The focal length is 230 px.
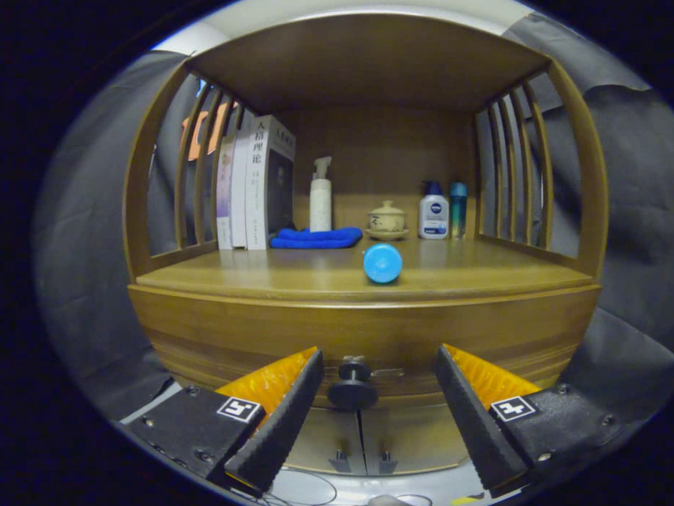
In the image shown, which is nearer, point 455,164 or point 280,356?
point 280,356

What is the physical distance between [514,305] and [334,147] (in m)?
0.496

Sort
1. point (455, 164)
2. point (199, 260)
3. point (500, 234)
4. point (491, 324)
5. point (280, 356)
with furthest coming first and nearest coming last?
1. point (455, 164)
2. point (500, 234)
3. point (199, 260)
4. point (280, 356)
5. point (491, 324)

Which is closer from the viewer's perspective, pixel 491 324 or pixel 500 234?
pixel 491 324

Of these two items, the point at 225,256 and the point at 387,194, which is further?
the point at 387,194

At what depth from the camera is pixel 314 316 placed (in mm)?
172

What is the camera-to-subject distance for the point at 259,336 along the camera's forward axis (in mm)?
184

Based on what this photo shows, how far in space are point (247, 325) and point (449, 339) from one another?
0.563 ft

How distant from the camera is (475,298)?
16.1 centimetres

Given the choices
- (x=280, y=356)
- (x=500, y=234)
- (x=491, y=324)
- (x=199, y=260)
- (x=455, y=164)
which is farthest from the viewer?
(x=455, y=164)

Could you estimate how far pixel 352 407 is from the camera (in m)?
0.143

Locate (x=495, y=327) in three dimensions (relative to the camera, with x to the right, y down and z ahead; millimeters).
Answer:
(132, 73, 156)

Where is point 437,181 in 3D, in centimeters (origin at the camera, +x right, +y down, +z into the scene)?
(20.8, -18.0, 44.7)

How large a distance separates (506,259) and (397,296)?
20.2cm

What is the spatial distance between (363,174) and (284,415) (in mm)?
508

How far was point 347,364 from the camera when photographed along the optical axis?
0.545 feet

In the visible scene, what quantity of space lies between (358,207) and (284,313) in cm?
38.4

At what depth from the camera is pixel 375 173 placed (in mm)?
489

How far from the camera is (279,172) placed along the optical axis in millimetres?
425

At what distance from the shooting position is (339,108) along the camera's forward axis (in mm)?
463

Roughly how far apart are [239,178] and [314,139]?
0.226m

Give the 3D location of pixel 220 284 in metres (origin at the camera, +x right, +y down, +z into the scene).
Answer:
(-0.115, 0.033, 0.205)

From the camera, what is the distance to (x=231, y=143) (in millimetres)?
354
